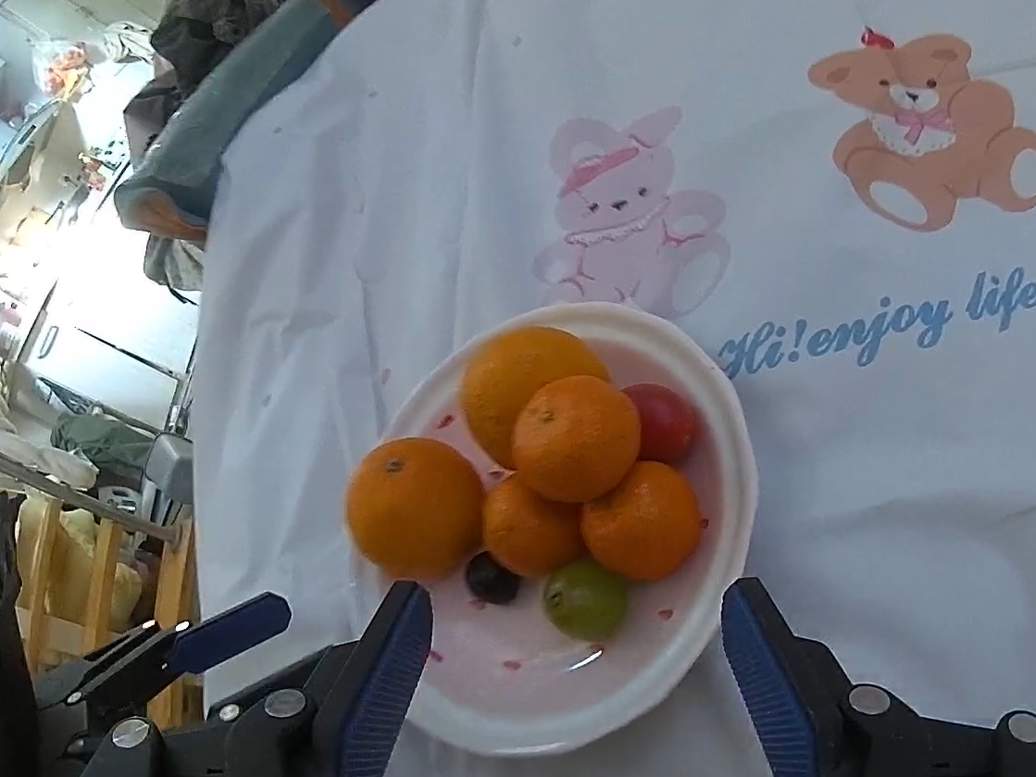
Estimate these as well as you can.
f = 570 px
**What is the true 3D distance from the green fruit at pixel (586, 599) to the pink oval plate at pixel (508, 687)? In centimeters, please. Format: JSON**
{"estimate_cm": 5.8}

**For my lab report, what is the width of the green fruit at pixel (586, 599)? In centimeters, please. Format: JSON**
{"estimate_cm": 3.1}

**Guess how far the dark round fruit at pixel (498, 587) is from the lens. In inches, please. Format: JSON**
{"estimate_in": 9.3}

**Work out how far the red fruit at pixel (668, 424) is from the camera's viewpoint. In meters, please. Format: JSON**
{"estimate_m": 0.207}

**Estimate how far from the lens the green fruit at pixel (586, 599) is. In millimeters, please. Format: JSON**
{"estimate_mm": 199}

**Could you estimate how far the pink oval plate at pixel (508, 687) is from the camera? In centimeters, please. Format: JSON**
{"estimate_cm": 21.8}

